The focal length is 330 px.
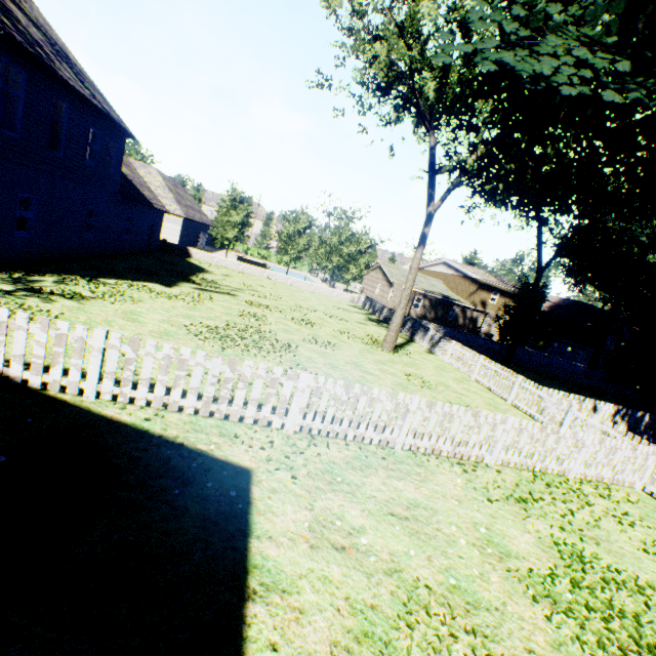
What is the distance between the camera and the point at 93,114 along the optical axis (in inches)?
587

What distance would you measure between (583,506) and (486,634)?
201 inches

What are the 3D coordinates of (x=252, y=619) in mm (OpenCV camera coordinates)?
(-724, 2801, 3150)

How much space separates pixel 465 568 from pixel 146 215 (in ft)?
90.8

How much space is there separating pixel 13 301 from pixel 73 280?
3.67 metres

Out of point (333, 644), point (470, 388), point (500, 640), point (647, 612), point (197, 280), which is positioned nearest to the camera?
point (333, 644)

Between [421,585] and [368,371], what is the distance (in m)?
8.40

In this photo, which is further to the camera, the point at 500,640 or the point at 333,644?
the point at 500,640

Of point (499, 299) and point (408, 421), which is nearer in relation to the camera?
point (408, 421)

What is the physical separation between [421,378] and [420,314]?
28990mm

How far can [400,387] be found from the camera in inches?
454

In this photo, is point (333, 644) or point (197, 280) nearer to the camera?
point (333, 644)

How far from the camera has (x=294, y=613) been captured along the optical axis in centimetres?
332

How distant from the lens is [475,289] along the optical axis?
42406 millimetres

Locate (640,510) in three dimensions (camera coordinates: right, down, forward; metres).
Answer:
(7.46, 4.37, 7.84)

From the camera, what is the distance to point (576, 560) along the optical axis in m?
5.34

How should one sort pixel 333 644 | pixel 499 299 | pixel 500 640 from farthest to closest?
pixel 499 299, pixel 500 640, pixel 333 644

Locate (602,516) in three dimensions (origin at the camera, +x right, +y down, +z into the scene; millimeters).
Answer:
(5904, 4050, 7062)

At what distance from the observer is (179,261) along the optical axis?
26.1m

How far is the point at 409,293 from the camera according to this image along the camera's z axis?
16.3m

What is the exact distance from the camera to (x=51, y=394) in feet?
18.1

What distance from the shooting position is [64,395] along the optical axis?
5590mm

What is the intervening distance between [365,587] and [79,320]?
9.34 meters
